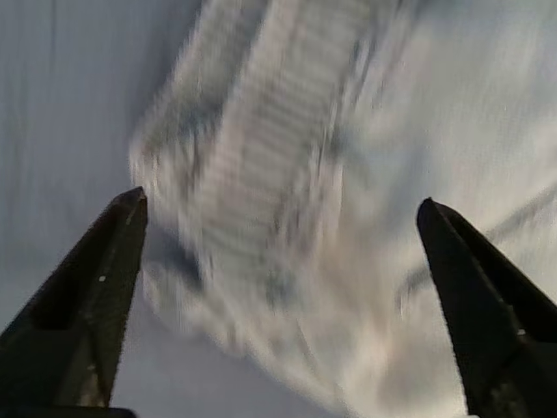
Find the depth of point 27,187. Roughly is fine.
About 184 millimetres.
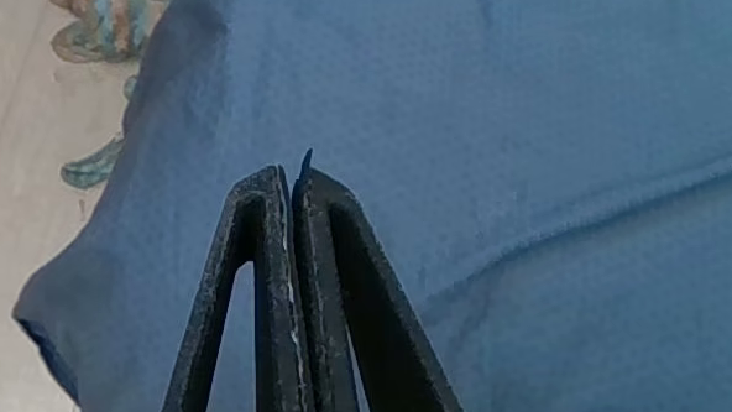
Find the depth of point 362,92. Roughly is fine.
About 448 millimetres.
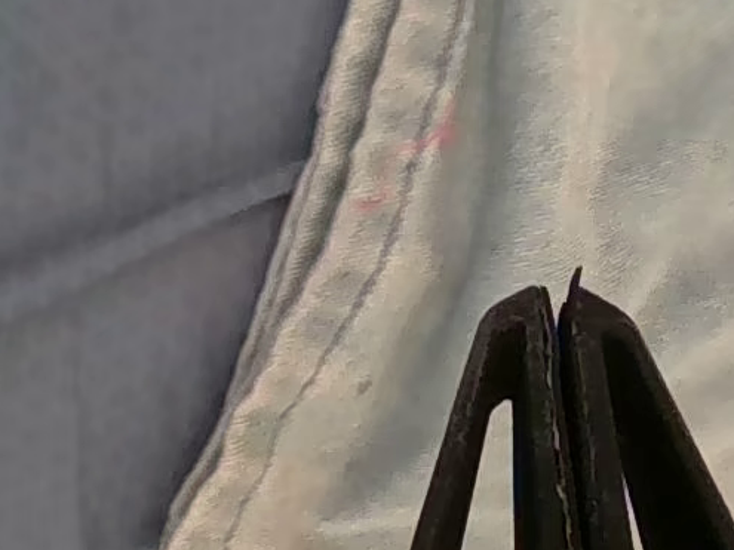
Find the depth of point 558,116. Roughly is fine.
About 255 millimetres.
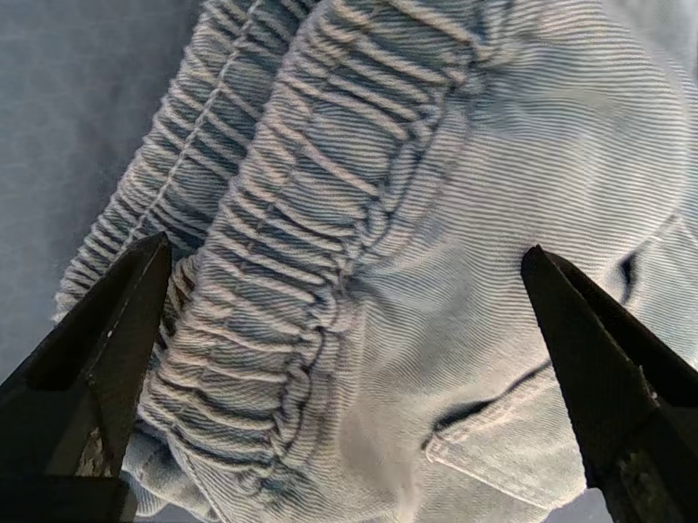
Find the depth of point 36,383. Roughly is fine.
About 69 millimetres.
